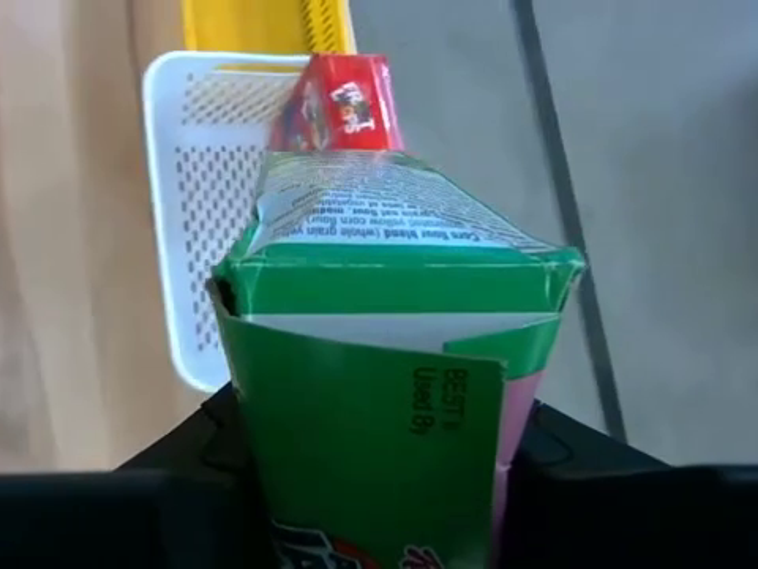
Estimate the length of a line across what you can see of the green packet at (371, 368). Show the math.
True span ~ 3.8 cm
Edges: (219, 320), (524, 417)
Span in the image = sqrt((524 - 219)**2 + (417 - 320)**2) = 320 px
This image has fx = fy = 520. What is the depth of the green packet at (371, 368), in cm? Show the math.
Depth = focal length * true span / span in the image = 520 * 3.8 / 320 = 6.2 cm
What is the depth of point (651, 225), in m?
1.72
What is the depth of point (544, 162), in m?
1.61
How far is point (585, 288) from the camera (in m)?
1.58
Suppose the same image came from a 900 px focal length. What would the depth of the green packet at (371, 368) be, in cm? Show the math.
Depth = focal length * true span / span in the image = 900 * 3.8 / 320 = 10.7 cm
